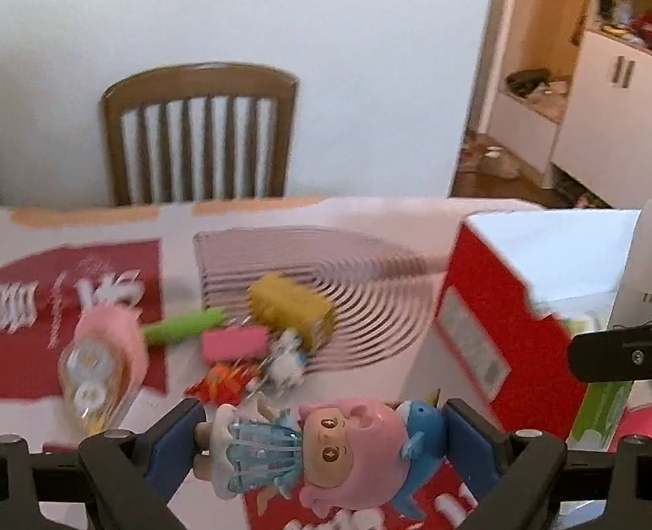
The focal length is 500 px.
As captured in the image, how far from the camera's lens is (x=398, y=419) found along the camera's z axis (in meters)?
0.131

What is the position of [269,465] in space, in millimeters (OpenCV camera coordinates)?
(-15, 54, 126)

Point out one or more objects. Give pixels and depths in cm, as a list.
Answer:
- glue bottle (645, 265): 15.3 cm
- red box (501, 324): 35.1 cm

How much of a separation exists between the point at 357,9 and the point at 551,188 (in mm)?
2013

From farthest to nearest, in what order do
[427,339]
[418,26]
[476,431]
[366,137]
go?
[366,137] > [418,26] > [427,339] > [476,431]

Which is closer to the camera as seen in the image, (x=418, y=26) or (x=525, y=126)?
(x=418, y=26)

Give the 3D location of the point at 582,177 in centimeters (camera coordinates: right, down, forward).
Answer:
(135.6, -47.4, 236.5)

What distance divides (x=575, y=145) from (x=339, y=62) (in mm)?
1779

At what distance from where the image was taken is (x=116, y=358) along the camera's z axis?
1.107ft

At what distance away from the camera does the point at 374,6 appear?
1.106m

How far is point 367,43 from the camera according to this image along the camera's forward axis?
1160 mm

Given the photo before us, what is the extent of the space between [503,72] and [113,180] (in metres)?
2.663

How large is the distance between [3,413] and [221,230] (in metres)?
0.303

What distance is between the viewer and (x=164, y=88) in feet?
3.362

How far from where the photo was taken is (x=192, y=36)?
40.34 inches

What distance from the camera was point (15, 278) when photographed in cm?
41.4

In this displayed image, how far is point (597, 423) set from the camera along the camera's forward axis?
164 millimetres

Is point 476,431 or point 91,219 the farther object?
point 91,219
